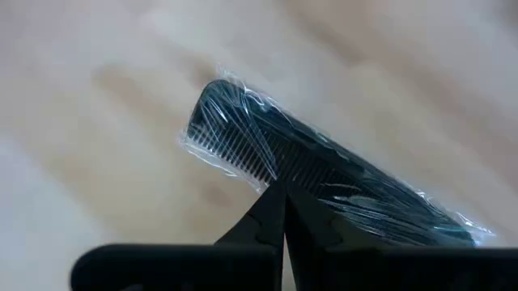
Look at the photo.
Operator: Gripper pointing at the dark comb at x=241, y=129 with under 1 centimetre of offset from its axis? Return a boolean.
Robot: false
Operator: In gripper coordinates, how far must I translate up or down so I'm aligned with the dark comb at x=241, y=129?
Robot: 2.4 centimetres up
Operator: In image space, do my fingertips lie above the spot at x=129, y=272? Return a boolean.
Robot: true
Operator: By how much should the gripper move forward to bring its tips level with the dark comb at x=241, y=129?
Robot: ~0.8 centimetres
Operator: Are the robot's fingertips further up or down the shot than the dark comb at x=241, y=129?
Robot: down
